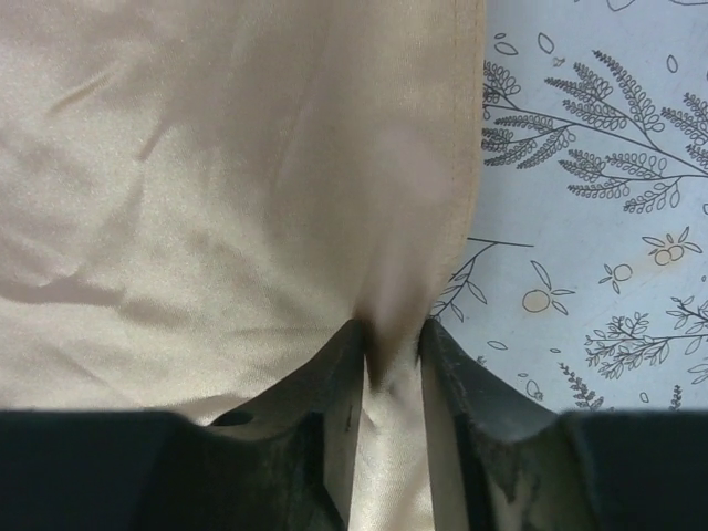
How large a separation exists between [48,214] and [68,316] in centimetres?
3.2

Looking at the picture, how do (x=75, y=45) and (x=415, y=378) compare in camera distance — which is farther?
(x=415, y=378)

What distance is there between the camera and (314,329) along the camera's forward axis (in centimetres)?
14.9

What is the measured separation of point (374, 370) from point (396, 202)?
0.054 m

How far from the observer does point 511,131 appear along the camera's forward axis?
0.416 ft

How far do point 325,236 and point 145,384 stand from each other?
3.08 inches

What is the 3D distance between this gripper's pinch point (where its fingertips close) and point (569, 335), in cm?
5.8

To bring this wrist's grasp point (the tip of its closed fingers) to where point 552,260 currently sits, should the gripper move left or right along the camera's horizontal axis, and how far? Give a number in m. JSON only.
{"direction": "right", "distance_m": 0.048}

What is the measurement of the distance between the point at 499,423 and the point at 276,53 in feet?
0.332

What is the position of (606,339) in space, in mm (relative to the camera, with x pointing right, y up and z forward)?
(82, -24, 149)

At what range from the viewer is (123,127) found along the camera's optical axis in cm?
13.0

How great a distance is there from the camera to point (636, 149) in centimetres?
12.7

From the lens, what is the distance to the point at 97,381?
16.0 cm

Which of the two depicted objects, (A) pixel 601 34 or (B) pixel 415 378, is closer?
(A) pixel 601 34

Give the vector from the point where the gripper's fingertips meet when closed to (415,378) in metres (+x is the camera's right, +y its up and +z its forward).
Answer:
(0.008, -0.017, 0.004)

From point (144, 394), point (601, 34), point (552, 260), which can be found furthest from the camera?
point (144, 394)

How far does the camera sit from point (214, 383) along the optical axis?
15.8cm

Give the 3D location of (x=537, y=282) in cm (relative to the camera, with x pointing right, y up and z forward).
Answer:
(5.6, -0.5, 14.3)

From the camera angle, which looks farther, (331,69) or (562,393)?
(562,393)

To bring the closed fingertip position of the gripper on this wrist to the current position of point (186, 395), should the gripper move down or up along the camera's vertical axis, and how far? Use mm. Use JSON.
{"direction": "down", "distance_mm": 22}

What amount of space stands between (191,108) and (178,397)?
0.300 ft

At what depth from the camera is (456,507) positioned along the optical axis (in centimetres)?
7.1

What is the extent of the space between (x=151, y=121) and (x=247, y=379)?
8.2 cm

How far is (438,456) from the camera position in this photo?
0.098 metres

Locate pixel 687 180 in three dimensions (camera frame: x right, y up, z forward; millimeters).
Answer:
(96, 24, 129)

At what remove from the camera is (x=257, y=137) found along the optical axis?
5.09 inches

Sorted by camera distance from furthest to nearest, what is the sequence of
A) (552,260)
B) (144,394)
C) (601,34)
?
(144,394)
(552,260)
(601,34)
